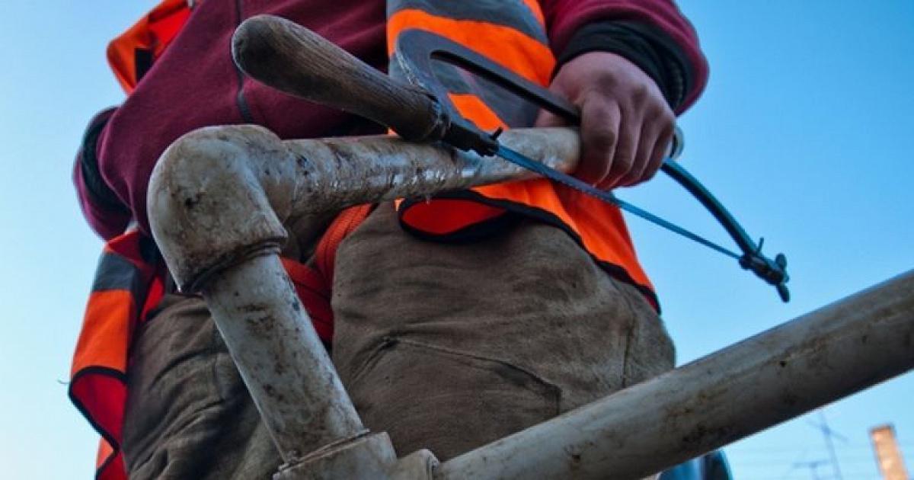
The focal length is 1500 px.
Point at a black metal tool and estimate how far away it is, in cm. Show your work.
Position in the image: (438, 116)
Edge pixels: (237, 29), (785, 257)
Size in the image = √((785 - 237)² + (257 - 29)²) = 594 px
Real size ≈ 34.4 cm
Depth = focal length × real size / size in the image = 1500 × 34.4 / 594 = 86.9 cm
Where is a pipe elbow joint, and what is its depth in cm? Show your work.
Position in the image: (219, 200)
Edge pixels: (170, 270), (269, 131)
Size in the image = √((269 - 170)² + (270 - 131)²) = 171 px
Real size ≈ 8.7 cm
Depth = focal length × real size / size in the image = 1500 × 8.7 / 171 = 76.3 cm
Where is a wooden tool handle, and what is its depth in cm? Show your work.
Position in the image: (333, 77)
Edge pixels: (236, 33), (446, 128)
Size in the image = √((446 - 236)² + (128 - 33)²) = 230 px
Real size ≈ 12.4 cm
Depth = focal length × real size / size in the image = 1500 × 12.4 / 230 = 80.9 cm
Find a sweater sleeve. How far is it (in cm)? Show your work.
Position in the image: (96, 186)
Edge pixels: (90, 120), (106, 238)
Size in the image = √((106 - 90)² + (238 - 120)²) = 119 px
Real size ≈ 11.3 cm
Depth = focal length × real size / size in the image = 1500 × 11.3 / 119 = 142.4 cm
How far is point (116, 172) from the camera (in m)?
1.286
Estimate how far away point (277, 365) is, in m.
0.735
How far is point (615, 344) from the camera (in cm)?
103.7
